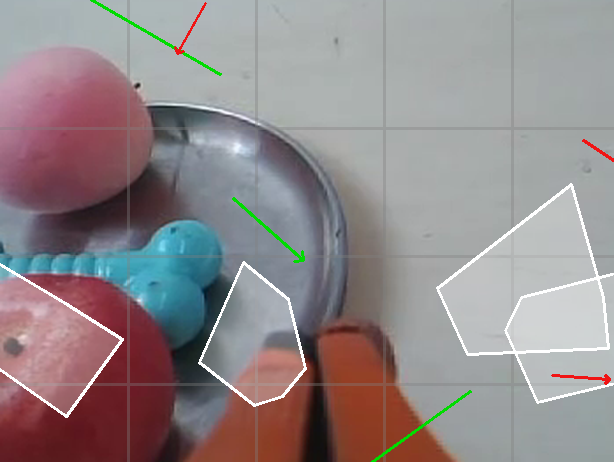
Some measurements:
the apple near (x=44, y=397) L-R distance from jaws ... 75 mm to the left
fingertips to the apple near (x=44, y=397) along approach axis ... 105 mm
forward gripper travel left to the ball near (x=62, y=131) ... 256 mm
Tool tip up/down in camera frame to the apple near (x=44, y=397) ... down
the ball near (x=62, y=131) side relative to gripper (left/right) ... left
